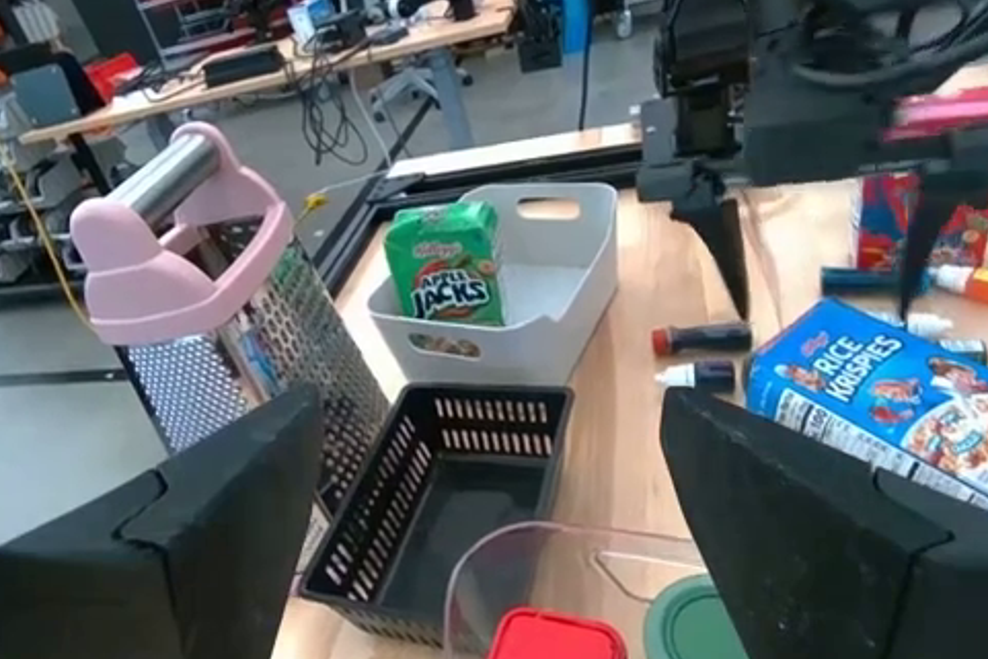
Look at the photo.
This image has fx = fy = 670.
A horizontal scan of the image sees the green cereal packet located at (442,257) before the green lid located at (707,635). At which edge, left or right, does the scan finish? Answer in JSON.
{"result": "right"}
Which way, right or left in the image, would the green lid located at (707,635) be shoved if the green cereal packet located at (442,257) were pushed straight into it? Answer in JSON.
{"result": "right"}
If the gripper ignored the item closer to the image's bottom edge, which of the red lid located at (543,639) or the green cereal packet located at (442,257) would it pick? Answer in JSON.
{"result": "the green cereal packet"}
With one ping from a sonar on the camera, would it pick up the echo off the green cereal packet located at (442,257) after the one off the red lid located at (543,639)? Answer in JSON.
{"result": "yes"}
